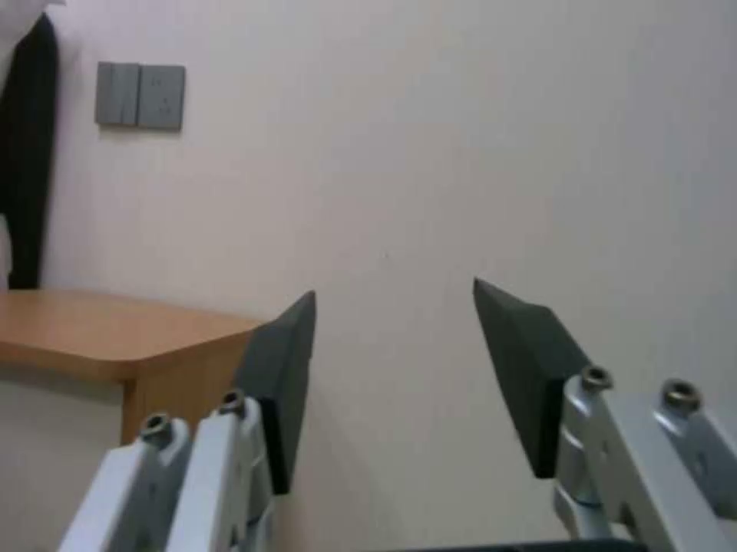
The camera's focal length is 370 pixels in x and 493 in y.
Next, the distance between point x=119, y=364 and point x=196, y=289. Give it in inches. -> Estimated: 15.6 inches.
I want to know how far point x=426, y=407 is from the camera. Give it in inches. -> 25.7 inches.
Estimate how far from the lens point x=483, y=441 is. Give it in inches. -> Close to 25.2 inches.
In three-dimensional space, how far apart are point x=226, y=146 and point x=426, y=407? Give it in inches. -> About 20.1 inches.
